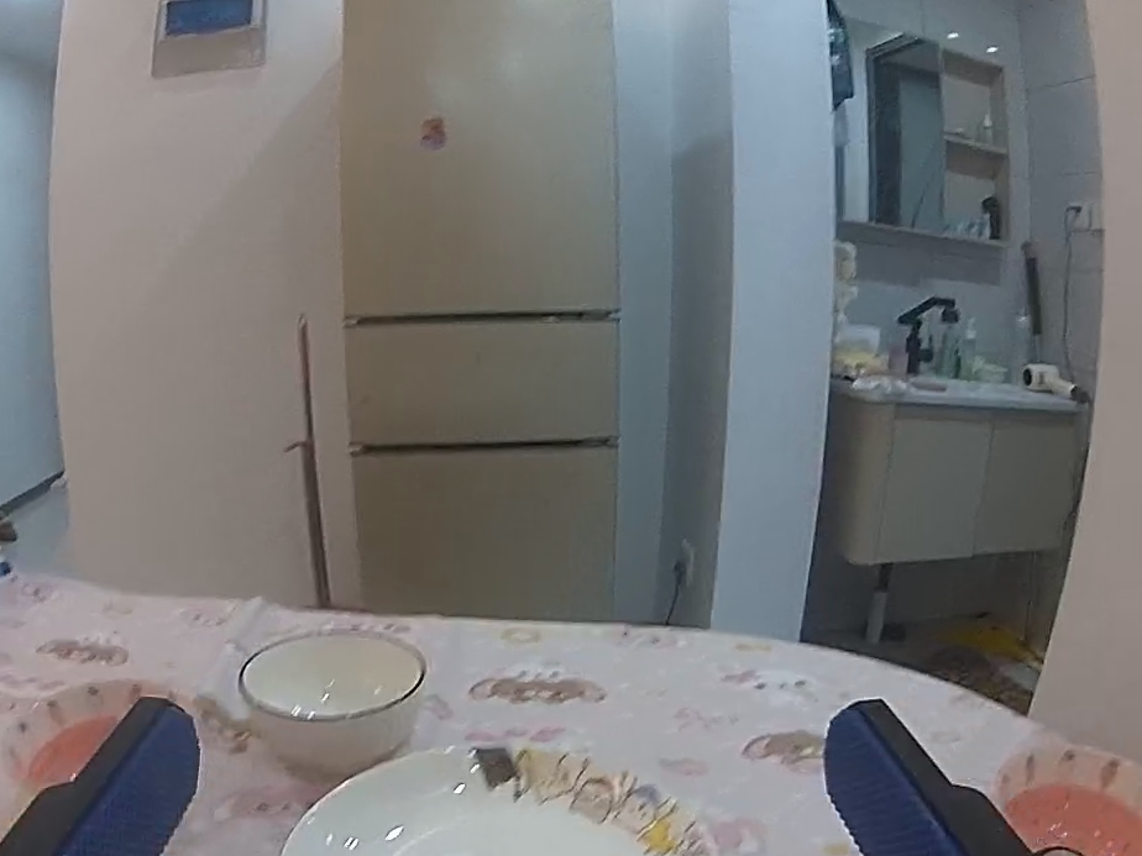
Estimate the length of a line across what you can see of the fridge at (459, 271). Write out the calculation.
Real span ≈ 50.8 cm
Edges: (344, 274), (617, 269)
Span in pixels = √((617 − 344)² + (274 − 269)²) = 273 px
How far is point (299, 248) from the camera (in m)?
1.76
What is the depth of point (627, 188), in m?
1.81
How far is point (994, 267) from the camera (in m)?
1.90
